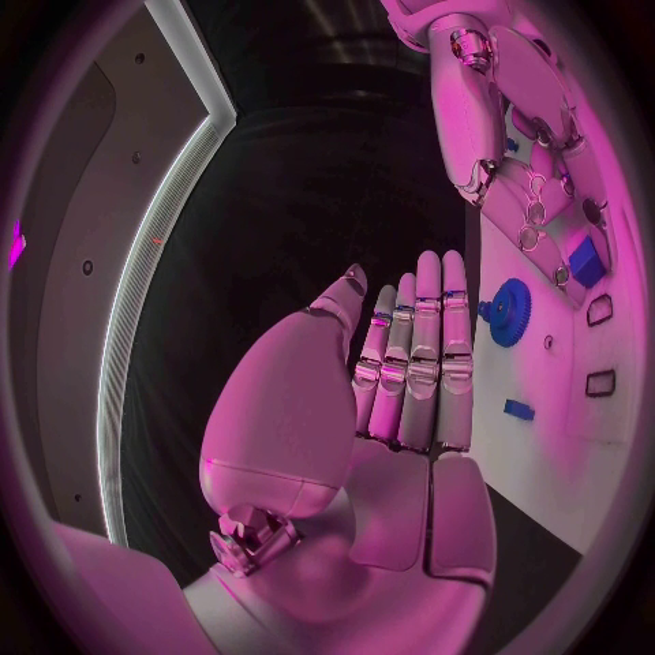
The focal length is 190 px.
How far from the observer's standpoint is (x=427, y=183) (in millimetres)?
627

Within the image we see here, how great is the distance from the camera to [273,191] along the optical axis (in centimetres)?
77.0

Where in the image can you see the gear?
[508,303]

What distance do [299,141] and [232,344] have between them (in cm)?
90.1

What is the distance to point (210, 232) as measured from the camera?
820mm

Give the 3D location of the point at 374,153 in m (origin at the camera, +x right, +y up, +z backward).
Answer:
(0.201, 0.647, -0.697)

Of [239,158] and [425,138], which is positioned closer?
[425,138]

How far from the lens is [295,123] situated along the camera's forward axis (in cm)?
84.1

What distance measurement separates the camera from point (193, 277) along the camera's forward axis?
0.790 meters

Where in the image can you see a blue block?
[588, 259]

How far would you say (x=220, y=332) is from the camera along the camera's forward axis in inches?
27.46

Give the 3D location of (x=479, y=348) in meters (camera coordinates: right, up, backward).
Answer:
(0.203, -0.022, -0.204)

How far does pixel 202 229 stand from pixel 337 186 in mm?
768

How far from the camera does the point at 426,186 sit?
0.626m

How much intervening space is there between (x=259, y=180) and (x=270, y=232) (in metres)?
0.318

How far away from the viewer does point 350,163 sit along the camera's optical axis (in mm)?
711

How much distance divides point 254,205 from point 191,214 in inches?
21.53

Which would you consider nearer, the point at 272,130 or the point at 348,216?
the point at 348,216
